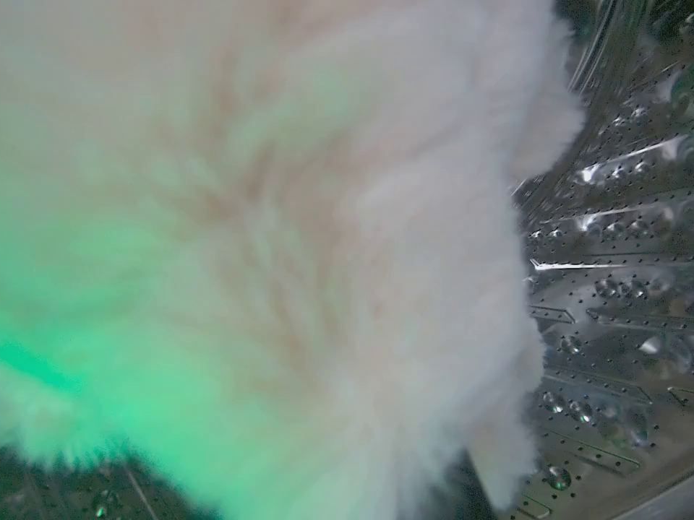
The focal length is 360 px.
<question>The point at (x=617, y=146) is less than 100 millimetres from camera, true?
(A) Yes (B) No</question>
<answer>(B)</answer>
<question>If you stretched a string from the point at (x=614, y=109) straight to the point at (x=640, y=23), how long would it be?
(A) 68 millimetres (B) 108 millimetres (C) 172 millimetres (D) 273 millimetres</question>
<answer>(A)</answer>
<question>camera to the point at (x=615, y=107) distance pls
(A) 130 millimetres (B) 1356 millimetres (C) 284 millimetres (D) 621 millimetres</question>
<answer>(C)</answer>
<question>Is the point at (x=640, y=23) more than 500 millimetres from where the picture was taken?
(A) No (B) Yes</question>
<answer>(A)</answer>
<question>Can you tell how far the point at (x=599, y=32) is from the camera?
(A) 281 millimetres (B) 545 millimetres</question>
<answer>(A)</answer>
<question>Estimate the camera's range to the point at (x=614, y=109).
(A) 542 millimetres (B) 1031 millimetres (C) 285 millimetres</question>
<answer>(C)</answer>
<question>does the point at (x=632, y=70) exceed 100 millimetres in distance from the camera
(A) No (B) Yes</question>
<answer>(B)</answer>
